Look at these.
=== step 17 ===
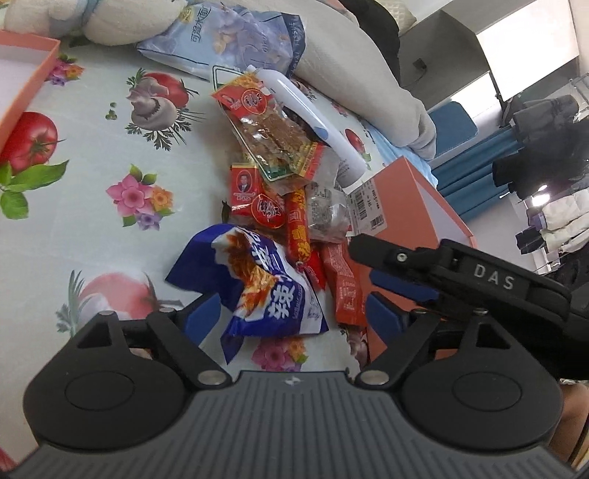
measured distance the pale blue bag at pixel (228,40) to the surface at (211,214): 26.5 centimeters.
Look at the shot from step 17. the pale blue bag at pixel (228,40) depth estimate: 31.4 centimeters.
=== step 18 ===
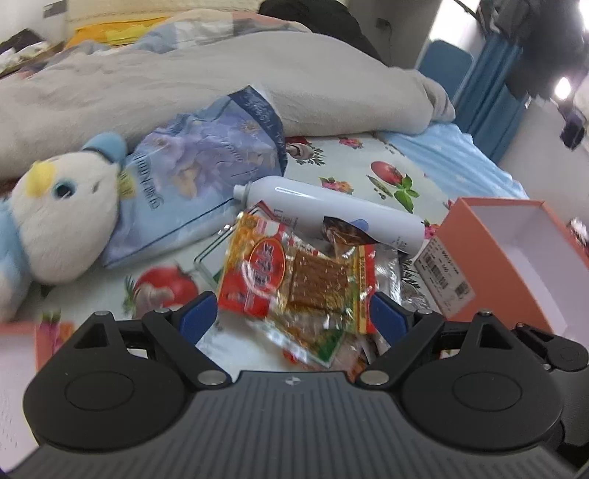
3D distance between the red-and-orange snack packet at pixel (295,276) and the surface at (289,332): 5.0 centimeters.
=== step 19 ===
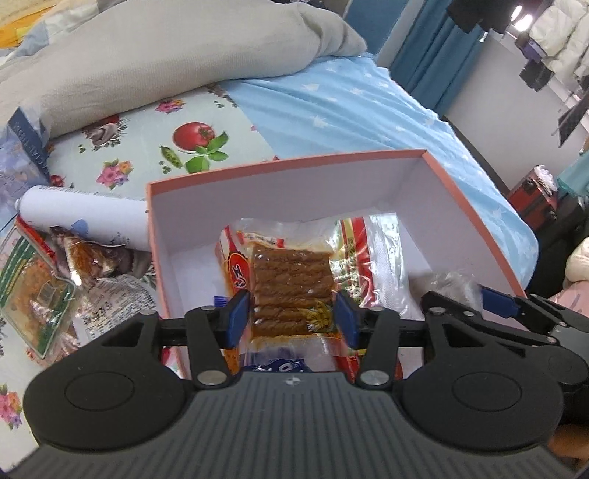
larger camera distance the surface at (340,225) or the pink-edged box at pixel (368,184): The pink-edged box at pixel (368,184).
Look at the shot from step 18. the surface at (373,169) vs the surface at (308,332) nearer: The surface at (308,332).
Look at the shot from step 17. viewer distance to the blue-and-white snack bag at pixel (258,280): 17.5 centimeters.
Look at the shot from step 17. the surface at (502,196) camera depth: 191.7 centimeters.
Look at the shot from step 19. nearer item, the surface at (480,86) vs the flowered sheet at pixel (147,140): The flowered sheet at pixel (147,140).
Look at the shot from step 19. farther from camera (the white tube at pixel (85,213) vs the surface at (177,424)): The white tube at pixel (85,213).
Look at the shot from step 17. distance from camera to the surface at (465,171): 215.4 centimeters.
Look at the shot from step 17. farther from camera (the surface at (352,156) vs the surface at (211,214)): The surface at (352,156).
